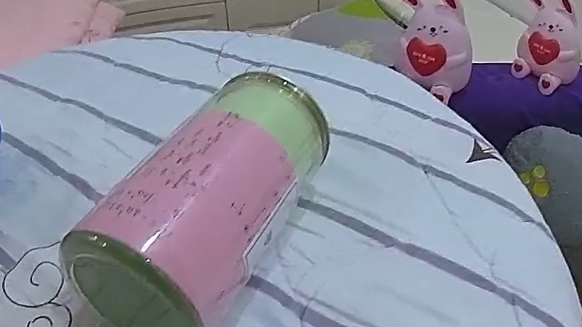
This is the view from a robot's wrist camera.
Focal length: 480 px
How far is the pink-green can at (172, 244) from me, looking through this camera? 16.3 centimeters
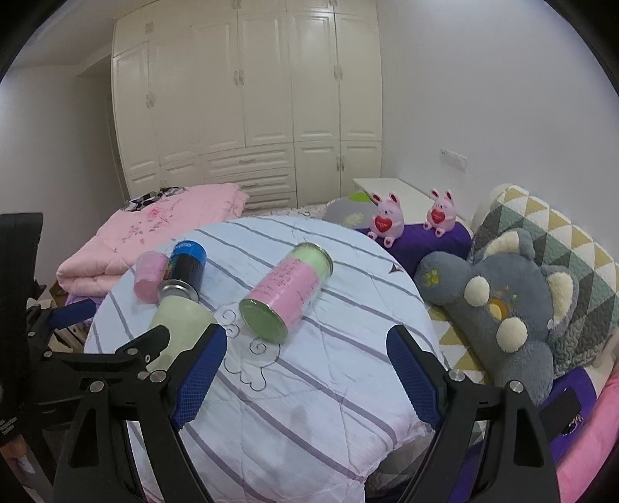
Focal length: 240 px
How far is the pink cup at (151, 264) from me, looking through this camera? 33.7 centimeters
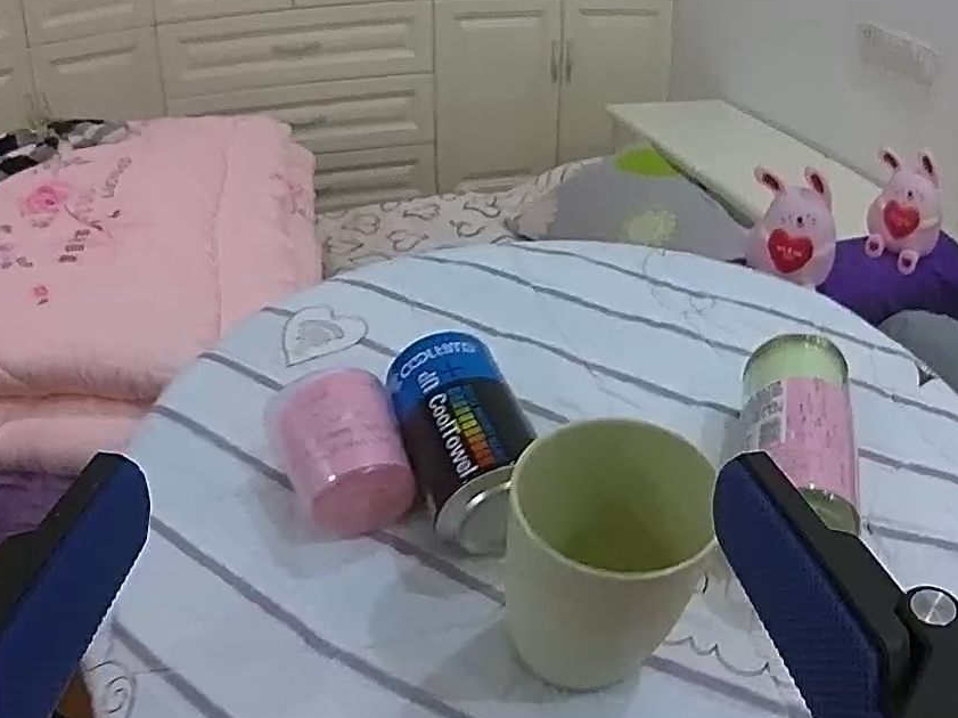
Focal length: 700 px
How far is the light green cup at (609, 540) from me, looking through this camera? 29.1 centimeters
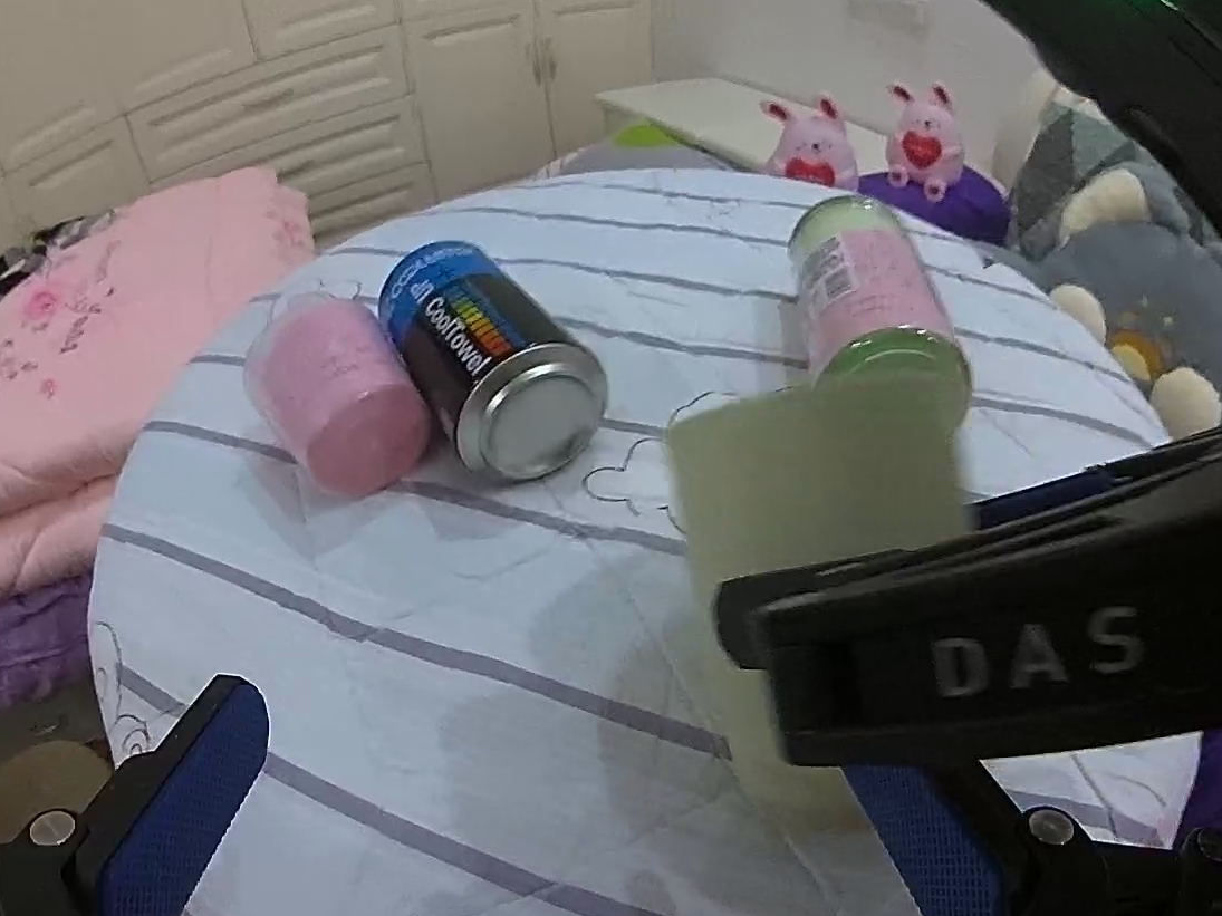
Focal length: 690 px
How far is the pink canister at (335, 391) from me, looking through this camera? 25.9 centimeters
